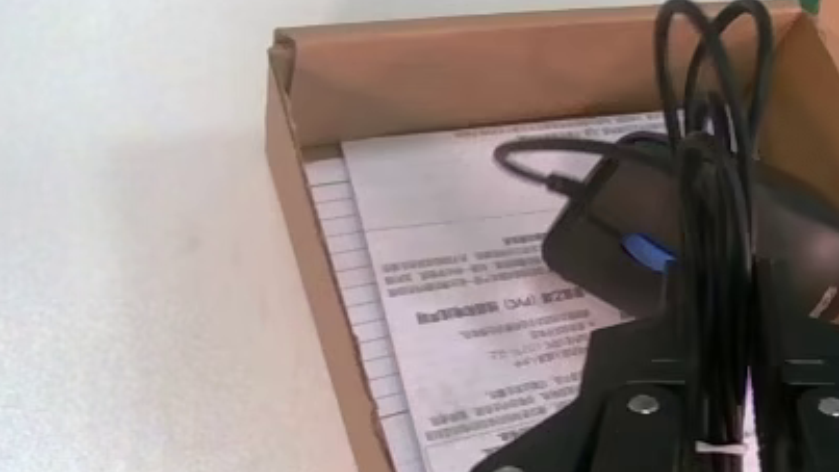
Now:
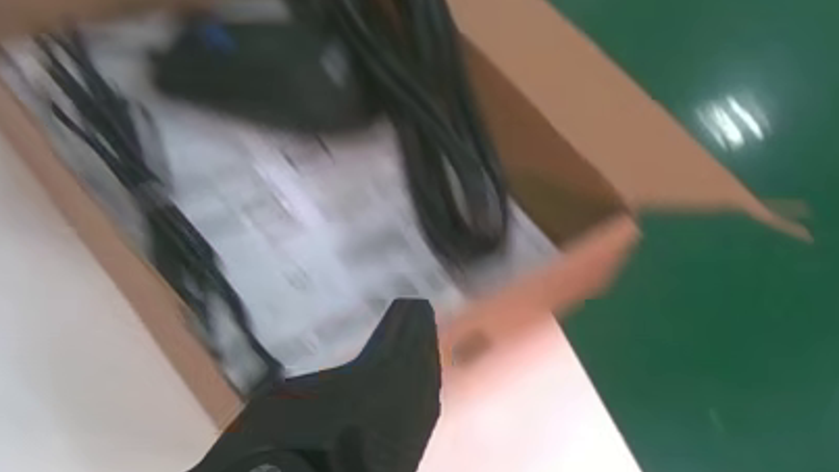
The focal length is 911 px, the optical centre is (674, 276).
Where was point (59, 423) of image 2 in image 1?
out of view
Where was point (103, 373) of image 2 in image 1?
out of view
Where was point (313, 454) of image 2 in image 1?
on the gripper
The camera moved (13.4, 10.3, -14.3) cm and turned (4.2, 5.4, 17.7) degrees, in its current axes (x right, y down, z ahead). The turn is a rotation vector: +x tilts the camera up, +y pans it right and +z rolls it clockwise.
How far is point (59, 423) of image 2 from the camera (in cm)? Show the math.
Same point in image 1: out of view, so can't triangulate
Depth ~ 33.7 cm
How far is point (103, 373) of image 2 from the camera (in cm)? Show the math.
Same point in image 1: out of view, so can't triangulate
Depth ~ 35.2 cm
